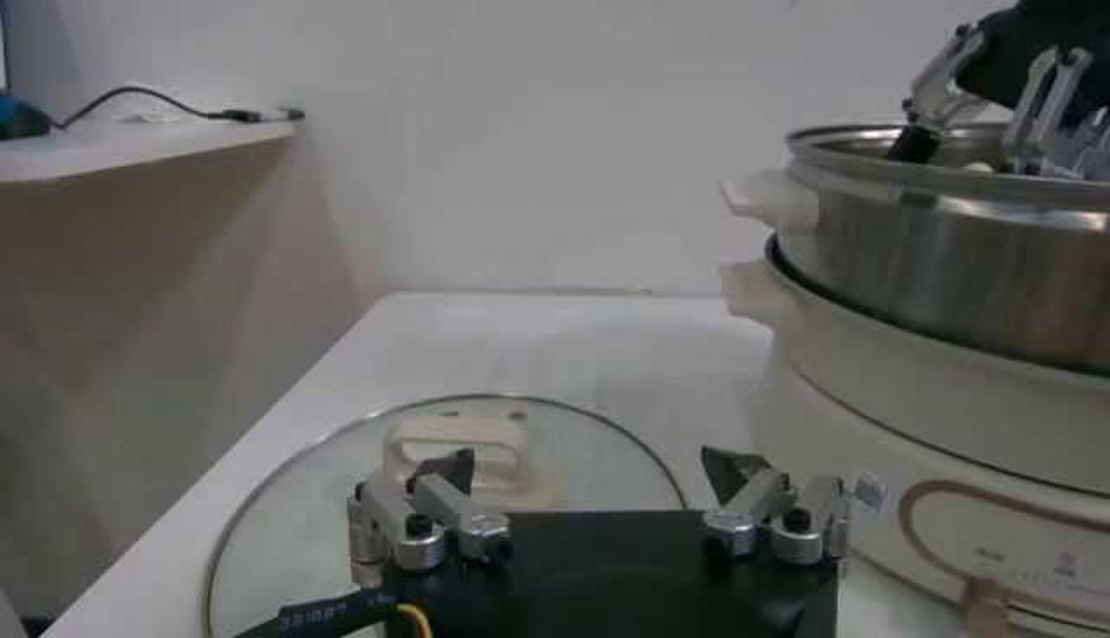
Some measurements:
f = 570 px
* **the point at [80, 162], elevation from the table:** 20.4 cm.
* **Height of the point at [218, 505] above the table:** 0.0 cm.
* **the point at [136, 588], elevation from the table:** 0.0 cm.
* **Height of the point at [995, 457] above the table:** 10.0 cm.
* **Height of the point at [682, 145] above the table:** 17.9 cm.
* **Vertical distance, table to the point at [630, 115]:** 21.1 cm.
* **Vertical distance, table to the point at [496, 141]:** 18.4 cm.
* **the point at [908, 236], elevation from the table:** 19.1 cm.
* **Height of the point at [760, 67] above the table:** 25.9 cm.
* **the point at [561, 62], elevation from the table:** 26.5 cm.
